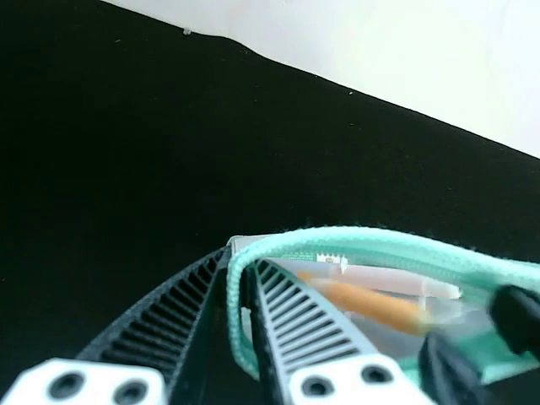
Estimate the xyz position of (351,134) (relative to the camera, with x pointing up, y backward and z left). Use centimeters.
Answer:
(5.3, -32.0, -7.5)

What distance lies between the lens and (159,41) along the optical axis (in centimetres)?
30.9

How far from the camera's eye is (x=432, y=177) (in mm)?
325

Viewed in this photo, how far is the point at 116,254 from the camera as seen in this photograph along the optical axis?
0.258 m

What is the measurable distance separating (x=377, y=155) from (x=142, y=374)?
0.927 feet

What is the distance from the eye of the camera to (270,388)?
8.5cm

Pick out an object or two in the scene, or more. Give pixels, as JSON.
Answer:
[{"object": "pouch", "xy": [380, 253]}, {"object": "orange pen", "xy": [363, 305]}, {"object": "white pen", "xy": [396, 283]}]

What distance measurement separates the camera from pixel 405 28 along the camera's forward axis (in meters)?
0.345

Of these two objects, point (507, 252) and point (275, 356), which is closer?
point (275, 356)

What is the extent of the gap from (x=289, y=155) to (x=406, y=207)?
0.104 m

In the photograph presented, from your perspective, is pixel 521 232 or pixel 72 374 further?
pixel 521 232

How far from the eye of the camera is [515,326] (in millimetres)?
119

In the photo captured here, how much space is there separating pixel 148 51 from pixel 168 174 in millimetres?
104

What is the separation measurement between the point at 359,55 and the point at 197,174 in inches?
7.00

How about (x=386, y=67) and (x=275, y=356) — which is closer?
(x=275, y=356)

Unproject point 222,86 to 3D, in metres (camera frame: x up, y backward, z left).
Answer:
(0.089, -0.308, 0.031)

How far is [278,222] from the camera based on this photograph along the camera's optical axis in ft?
0.939

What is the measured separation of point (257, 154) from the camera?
298mm
